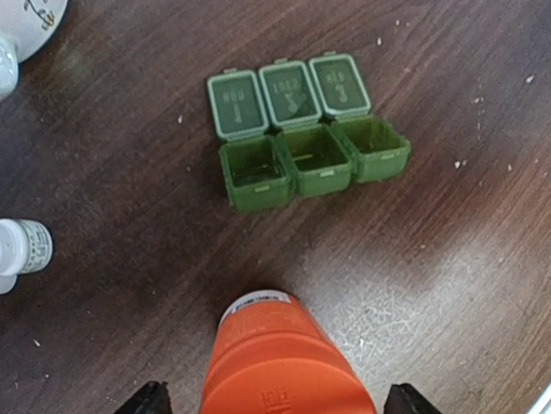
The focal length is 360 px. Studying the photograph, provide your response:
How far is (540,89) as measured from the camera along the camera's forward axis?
0.706ft

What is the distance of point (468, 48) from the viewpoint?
0.212 m

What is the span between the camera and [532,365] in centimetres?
20.1

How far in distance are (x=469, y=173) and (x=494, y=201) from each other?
2.6cm

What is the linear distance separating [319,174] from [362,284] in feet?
0.245

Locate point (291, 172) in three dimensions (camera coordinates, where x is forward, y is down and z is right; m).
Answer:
(0.160, -0.015, 0.007)

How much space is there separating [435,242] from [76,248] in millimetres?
209

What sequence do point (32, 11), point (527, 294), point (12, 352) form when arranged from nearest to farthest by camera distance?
point (32, 11) → point (12, 352) → point (527, 294)

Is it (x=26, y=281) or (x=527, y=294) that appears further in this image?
(x=527, y=294)

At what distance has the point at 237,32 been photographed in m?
0.199

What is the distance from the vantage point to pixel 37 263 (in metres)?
0.168

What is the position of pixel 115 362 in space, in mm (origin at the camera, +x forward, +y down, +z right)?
(182, 89, -92)

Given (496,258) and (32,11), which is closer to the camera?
(32,11)

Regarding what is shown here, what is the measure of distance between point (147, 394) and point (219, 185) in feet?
0.414

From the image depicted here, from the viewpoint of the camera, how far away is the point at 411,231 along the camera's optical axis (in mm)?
200

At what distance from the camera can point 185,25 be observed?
0.647ft

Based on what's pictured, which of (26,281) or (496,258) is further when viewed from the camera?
(496,258)

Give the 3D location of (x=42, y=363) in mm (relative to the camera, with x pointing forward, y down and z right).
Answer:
(178, 95, -143)

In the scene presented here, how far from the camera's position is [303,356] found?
0.089 meters

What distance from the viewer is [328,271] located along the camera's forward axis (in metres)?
0.195

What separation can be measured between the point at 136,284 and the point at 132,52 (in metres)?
0.136

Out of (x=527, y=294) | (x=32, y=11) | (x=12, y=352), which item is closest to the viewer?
(x=32, y=11)

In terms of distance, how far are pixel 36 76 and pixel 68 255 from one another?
0.383 ft
